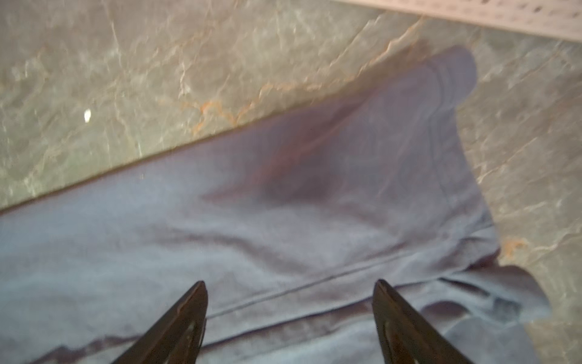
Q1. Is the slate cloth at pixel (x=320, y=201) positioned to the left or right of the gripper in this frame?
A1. My answer: right.

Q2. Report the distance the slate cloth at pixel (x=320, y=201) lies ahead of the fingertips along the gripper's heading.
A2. Still 2.8 in.

